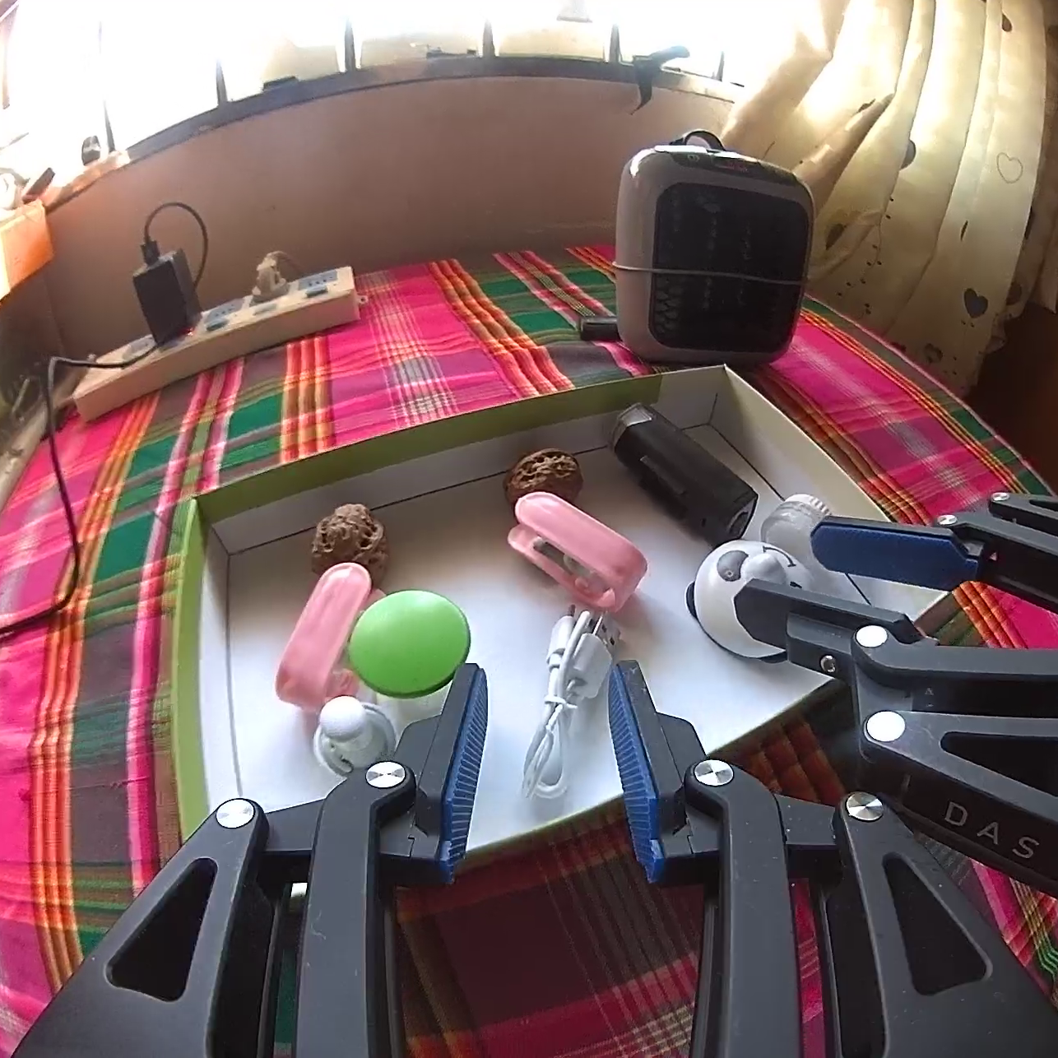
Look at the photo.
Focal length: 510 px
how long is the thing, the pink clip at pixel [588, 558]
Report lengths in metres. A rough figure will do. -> about 0.05 m
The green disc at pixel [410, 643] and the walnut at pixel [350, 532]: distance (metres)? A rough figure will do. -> about 0.05 m
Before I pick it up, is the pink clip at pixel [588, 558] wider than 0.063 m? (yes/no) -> no
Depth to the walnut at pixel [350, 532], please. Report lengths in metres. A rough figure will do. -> about 0.16 m
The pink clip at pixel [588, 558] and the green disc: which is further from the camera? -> the pink clip
